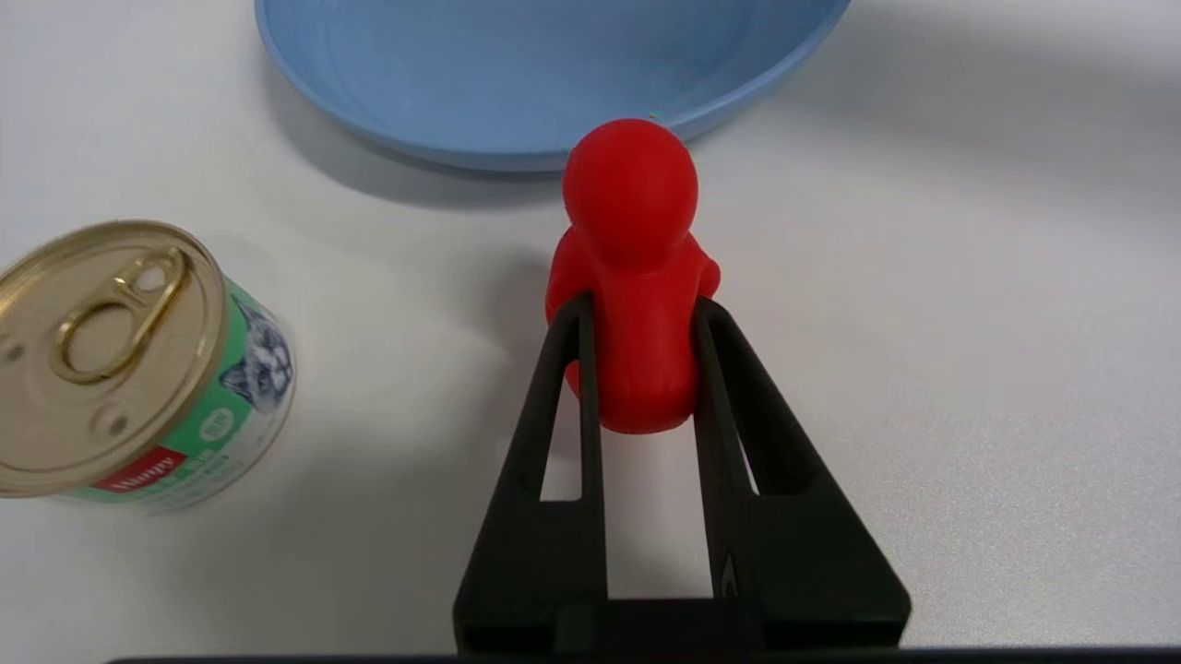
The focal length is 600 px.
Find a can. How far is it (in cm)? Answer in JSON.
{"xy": [149, 362], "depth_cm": 12.8}
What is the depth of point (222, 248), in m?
0.183
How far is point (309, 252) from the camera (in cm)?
18.0
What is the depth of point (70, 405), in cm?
12.5
